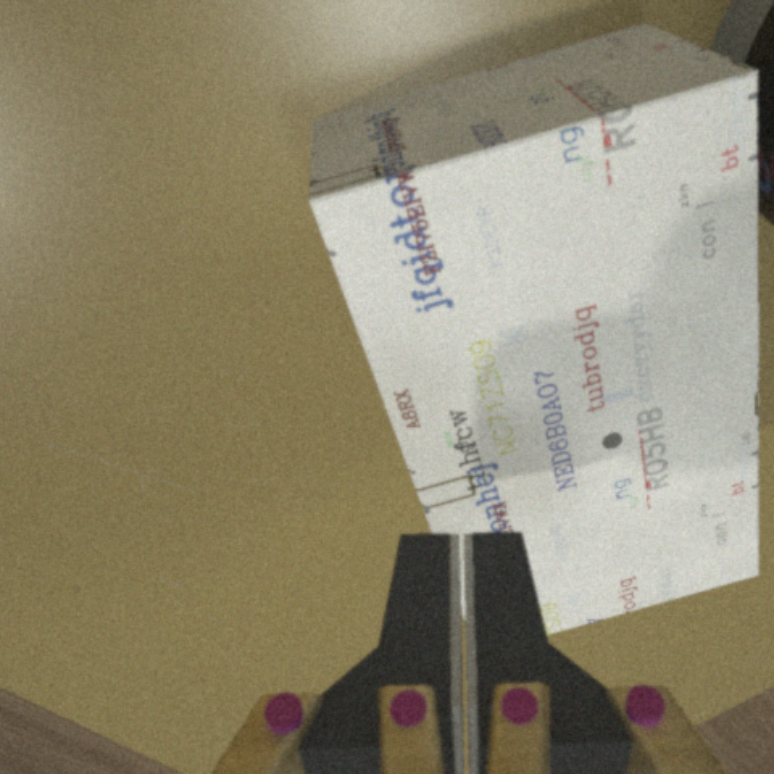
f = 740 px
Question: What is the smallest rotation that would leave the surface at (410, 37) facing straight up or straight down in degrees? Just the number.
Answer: 0

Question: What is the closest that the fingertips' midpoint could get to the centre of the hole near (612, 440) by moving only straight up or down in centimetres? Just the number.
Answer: 3.3

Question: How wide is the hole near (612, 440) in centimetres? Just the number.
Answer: 0.4

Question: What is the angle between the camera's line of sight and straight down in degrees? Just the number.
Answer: 34

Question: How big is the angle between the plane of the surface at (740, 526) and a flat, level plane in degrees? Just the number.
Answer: 0

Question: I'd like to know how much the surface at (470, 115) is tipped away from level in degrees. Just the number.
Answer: 90

